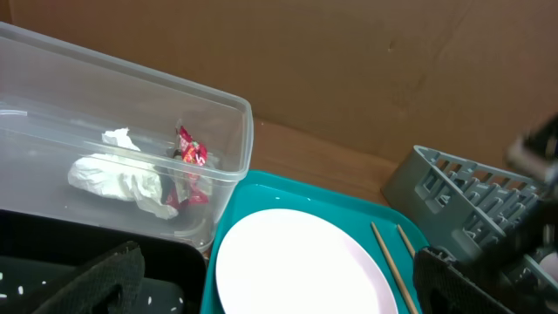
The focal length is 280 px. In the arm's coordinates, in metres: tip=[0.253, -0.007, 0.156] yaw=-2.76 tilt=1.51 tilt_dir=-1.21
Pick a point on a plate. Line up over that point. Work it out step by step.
Plate: pixel (301, 267)
Going straight down, the gripper lands: below the picture
Gap right in the picture ≈ 0.085 m
Gap up in the picture ≈ 0.139 m
Picture right, in the arm's axes = (cos(yaw), sin(yaw)) = (cos(-2.76), sin(-2.76)) = (-0.928, -0.372)
Picture up, in the arm's axes = (-sin(yaw), cos(yaw)) = (0.372, -0.928)
Move = gap right · picture right + gap up · picture up = 0.085 · (-0.928, -0.372) + 0.139 · (0.372, -0.928) = (-0.027, -0.161) m
New position = tip + move = (0.253, -0.007) + (-0.027, -0.161) = (0.226, -0.168) m
Distance to move = √((-0.027)² + (-0.161)²) = 0.163 m
Lined up before the move (within 0.02 m)? 0.163 ≥ 0.02, so no
